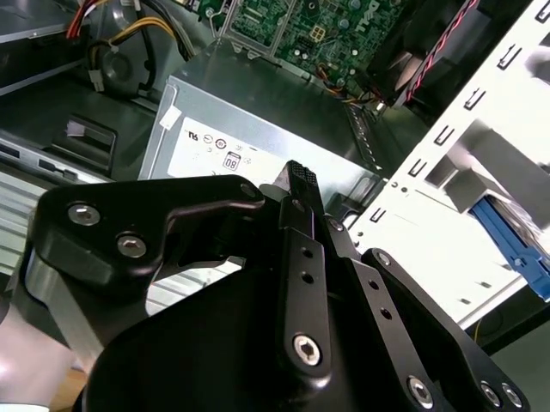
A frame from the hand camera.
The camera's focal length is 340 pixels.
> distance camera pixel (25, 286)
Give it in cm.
7.8 cm
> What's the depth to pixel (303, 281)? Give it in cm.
8.1 cm
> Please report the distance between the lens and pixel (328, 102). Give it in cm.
29.3 cm
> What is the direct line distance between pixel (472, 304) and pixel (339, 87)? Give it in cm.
39.2 cm
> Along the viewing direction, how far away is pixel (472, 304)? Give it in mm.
497 mm
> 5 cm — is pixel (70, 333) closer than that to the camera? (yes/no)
no
